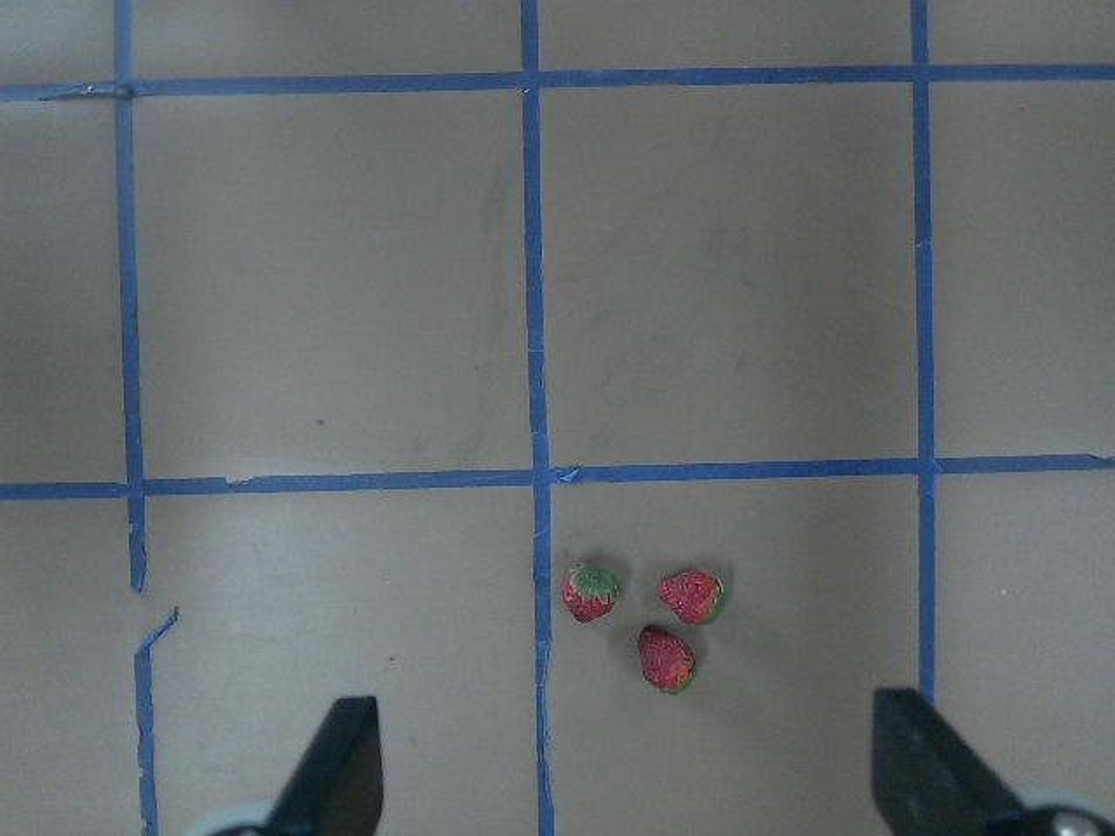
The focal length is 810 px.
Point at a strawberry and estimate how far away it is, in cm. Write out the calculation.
Pixel: (690, 593)
Opposite edges: (659, 596), (723, 596)
Span in the image = 723 - 659 = 64 px
Actual span: about 3.8 cm
Depth = focal length * actual span / span in the image = 810 * 3.8 / 64 = 48.1 cm
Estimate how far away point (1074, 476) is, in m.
0.496
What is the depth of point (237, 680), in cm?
49.2
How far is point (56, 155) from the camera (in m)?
0.477
